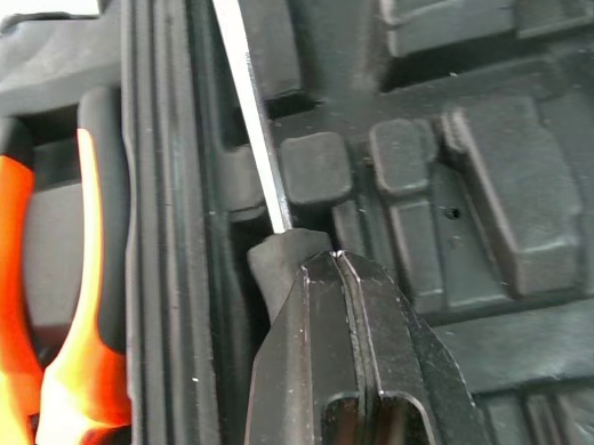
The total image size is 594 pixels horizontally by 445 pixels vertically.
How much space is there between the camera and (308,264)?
0.092 metres

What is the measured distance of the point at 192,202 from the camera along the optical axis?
11.1 centimetres

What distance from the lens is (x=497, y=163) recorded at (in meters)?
0.104

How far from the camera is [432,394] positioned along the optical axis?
59 millimetres

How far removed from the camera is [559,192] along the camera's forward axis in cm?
9.9

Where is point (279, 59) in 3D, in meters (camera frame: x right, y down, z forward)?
(-0.005, -0.049, 0.137)

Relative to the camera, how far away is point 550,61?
0.420 feet

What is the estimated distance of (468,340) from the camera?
0.106 metres

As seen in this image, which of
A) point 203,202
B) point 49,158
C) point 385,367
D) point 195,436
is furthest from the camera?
point 49,158

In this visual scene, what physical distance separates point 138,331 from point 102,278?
0.060ft

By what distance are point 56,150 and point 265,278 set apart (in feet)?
0.293

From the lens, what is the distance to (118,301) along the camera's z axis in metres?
0.109

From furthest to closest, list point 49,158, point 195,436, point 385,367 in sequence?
point 49,158
point 195,436
point 385,367

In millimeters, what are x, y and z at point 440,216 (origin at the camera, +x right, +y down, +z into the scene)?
(35, -2, 111)

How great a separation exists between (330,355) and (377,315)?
0.011 meters

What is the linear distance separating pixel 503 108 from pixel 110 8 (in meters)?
0.126

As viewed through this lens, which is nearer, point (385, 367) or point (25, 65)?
point (385, 367)

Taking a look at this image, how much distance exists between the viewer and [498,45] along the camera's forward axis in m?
0.126

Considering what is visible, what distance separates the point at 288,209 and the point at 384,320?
0.165 ft

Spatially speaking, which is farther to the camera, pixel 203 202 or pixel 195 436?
pixel 203 202

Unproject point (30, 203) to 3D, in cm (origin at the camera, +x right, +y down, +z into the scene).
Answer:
(-7.9, -0.6, 13.3)

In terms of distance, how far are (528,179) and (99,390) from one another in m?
0.109

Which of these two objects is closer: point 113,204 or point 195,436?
point 195,436
